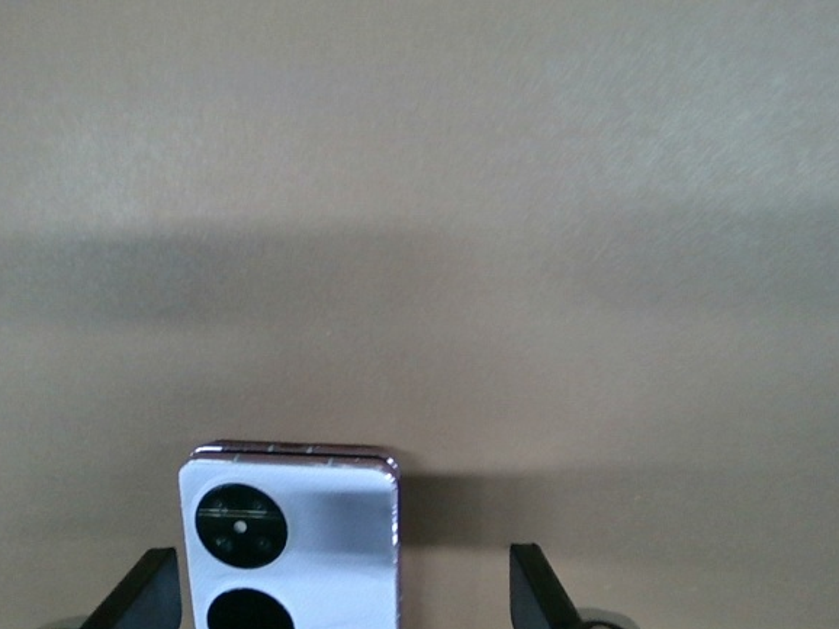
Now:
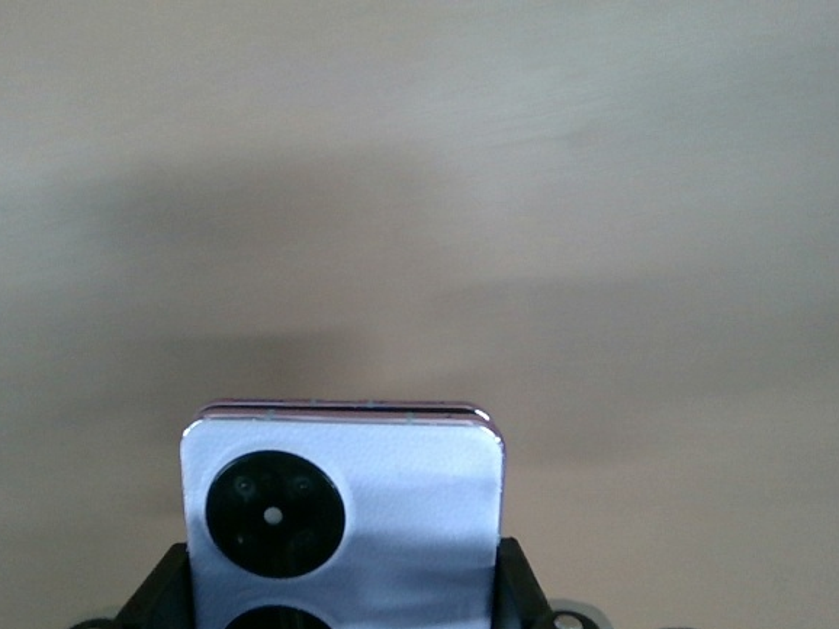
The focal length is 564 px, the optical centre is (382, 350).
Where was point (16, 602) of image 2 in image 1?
[496, 442]
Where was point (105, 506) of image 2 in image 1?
[720, 289]
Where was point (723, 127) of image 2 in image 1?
out of view
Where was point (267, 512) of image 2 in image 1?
moved
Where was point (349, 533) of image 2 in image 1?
moved
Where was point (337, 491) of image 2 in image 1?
moved
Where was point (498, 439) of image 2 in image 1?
moved
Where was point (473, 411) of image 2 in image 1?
moved
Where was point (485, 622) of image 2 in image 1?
moved
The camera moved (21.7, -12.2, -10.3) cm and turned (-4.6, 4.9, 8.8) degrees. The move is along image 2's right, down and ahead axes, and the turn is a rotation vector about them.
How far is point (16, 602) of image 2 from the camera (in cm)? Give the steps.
In image 1: (496, 442)
Lens distortion: small
Corrected for the turn = (496, 442) rotated by (4.6, -4.9, -8.8) degrees = (455, 381)
Disparity in x = 455 - 16 = 439 px
Pixels from centre = 455 - 382 = 73 px
Depth = (focal length * move right - pixels from centre * move ahead) / disparity = (564 * 21.7 - 73 * (-10.3)) / 439 = (12238.8 - (-751.9)) / 439 = 12990.7 / 439 = 29.6 cm
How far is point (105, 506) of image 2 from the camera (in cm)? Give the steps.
In image 1: (720, 289)
Lens distortion: small
Corrected for the turn = (720, 289) rotated by (4.6, -4.9, -8.8) degrees = (646, 201)
Disparity in x = 646 - 105 = 541 px
Pixels from centre = 646 - 382 = 264 px
Depth = (focal length * move right - pixels from centre * move ahead) / disparity = (564 * 21.7 - 264 * (-10.3)) / 541 = (12238.8 - (-2719.2)) / 541 = 14958 / 541 = 27.6 cm
